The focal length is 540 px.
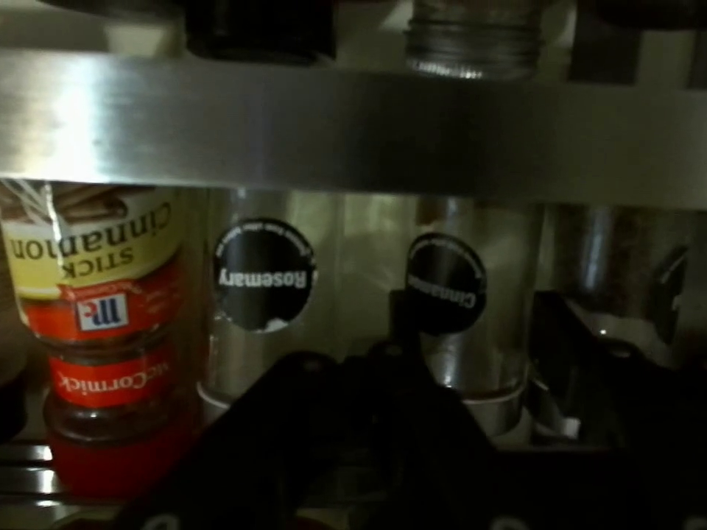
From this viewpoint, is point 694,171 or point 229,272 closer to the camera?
point 694,171

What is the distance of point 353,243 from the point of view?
0.623 feet

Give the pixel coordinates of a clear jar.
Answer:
(497, 324)

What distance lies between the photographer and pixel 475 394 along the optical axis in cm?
16.6

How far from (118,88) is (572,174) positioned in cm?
9.3

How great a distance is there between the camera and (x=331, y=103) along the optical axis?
0.11 meters

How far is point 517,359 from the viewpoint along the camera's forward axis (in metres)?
0.17

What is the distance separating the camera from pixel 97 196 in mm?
131

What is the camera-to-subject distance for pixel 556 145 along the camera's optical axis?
0.11m

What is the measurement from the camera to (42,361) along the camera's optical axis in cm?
18.3

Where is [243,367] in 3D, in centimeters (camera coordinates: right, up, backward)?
(-3.1, -2.9, -15.2)

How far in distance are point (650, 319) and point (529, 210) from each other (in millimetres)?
51

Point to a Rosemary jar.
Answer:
[264,360]

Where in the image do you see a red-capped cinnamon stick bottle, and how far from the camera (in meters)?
(96,272), 0.138 meters

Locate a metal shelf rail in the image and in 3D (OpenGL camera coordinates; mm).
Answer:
(338, 126), at (-3, 28, -109)

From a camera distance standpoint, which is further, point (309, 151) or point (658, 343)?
point (658, 343)

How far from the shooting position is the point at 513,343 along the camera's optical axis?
16.8 centimetres

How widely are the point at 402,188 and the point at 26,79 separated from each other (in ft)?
0.25

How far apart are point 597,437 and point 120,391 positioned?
0.420 feet

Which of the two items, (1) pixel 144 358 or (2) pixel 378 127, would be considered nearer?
(2) pixel 378 127

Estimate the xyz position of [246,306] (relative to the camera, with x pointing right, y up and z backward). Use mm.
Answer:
(-29, -11, -147)
